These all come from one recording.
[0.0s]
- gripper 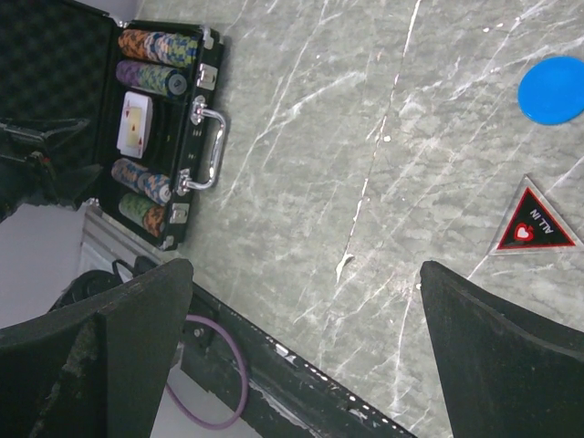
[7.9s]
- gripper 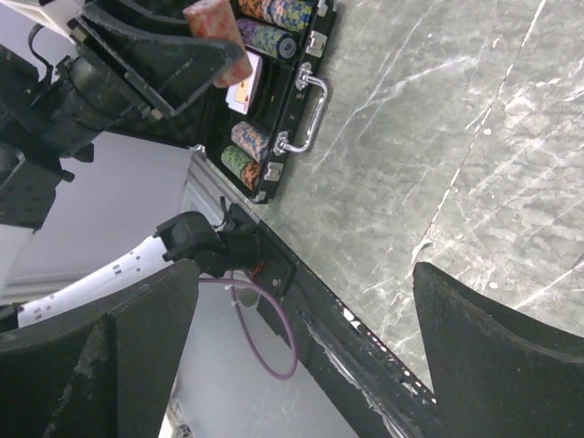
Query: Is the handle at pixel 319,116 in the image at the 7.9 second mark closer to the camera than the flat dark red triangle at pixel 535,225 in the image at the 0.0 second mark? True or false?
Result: false
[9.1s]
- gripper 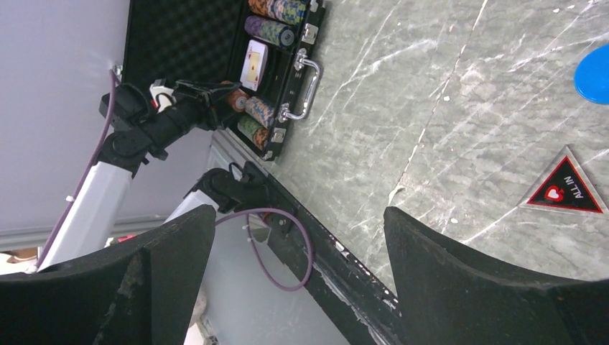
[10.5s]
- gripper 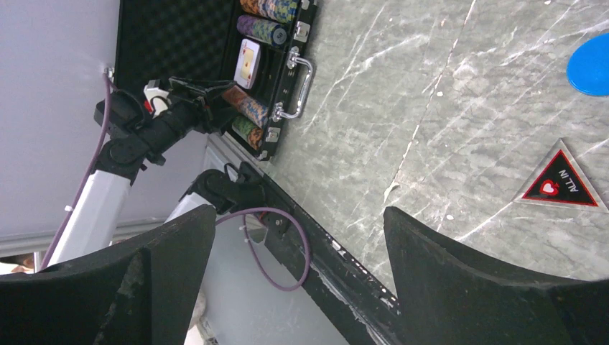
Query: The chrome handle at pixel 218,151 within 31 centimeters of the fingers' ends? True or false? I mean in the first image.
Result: false
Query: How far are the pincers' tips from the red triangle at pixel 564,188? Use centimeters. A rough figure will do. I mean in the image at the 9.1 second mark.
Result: 27
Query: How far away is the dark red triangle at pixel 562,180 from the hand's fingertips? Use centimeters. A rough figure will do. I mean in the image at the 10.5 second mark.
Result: 26
